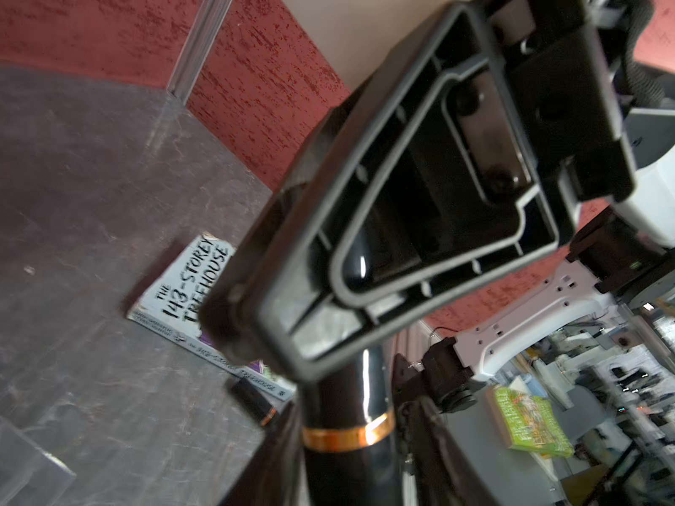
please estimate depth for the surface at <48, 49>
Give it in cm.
47 cm
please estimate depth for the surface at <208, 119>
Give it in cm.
74 cm
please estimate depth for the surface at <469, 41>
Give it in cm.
6 cm
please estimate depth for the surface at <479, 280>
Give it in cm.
6 cm
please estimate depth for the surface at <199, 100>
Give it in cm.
72 cm
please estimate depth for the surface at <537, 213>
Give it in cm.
7 cm
